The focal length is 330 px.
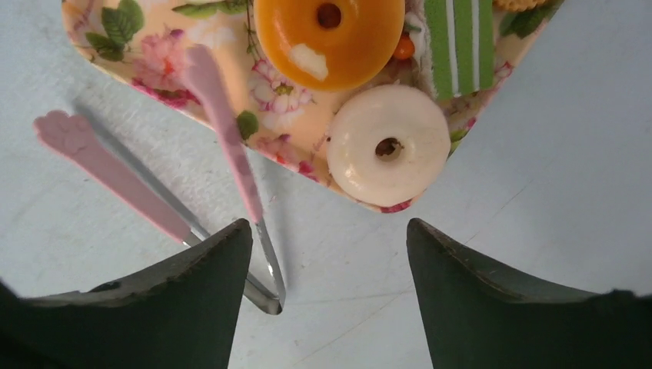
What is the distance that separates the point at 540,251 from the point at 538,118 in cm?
11.2

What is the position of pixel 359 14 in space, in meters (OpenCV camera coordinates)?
(0.014, -0.077, 0.150)

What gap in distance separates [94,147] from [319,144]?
133mm

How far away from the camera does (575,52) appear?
0.205 metres

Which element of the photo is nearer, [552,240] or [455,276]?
[455,276]

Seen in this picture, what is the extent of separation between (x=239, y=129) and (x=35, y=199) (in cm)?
13.6

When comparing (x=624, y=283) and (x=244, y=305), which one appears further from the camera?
(x=624, y=283)

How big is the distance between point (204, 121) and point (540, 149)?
0.220 meters

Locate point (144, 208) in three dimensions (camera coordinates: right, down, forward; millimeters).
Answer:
(-117, 15, 210)

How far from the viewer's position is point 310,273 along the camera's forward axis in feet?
0.807

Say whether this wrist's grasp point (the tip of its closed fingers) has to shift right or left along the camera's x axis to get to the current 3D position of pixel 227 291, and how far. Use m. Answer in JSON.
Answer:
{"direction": "left", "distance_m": 0.035}

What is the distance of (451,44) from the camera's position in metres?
0.164

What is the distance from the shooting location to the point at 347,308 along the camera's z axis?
0.263 meters

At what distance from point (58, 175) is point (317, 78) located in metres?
0.169

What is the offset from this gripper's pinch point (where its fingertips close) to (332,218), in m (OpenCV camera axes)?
(0.003, 0.006, 0.081)

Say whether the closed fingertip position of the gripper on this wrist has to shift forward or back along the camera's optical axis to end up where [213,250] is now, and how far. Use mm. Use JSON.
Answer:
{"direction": "back", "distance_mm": 46}

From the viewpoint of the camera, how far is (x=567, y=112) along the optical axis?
220 millimetres

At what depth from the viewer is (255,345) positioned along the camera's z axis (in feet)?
0.877

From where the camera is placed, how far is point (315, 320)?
26.4 cm

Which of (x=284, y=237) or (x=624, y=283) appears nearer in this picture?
(x=284, y=237)

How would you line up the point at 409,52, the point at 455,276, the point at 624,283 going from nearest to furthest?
1. the point at 455,276
2. the point at 409,52
3. the point at 624,283

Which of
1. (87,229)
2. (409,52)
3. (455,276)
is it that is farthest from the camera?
(87,229)

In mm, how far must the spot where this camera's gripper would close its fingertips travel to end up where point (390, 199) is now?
59

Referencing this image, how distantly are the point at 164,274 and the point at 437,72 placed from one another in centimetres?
15.2

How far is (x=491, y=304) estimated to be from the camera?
7.0cm

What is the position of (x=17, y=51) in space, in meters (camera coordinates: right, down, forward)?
(-0.162, -0.070, 0.171)

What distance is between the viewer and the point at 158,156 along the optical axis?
20.0 cm
